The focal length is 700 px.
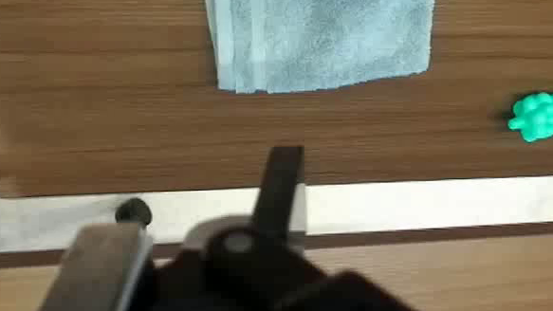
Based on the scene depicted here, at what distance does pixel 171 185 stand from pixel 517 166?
329mm

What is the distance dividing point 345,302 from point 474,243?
0.582 metres

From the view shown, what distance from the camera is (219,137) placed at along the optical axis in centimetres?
61.5

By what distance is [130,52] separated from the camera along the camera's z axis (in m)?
0.558

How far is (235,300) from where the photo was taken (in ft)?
0.360

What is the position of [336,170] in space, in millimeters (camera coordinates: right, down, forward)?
(56, 14, 648)

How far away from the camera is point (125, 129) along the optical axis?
603 mm

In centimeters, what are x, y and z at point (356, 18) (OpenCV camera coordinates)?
(6.2, -10.7, 53.7)

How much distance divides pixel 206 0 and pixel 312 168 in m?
0.192

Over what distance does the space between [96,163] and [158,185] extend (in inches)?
2.20

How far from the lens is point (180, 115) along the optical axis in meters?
0.598

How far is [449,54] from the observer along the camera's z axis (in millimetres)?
577

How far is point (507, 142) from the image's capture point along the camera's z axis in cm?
64.2

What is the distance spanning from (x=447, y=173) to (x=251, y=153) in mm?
190

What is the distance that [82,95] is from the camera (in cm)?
58.1

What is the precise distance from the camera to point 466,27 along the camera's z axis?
22.11 inches

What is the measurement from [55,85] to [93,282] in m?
0.494

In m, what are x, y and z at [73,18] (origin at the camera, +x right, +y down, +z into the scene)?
(-0.148, -0.103, 0.538)
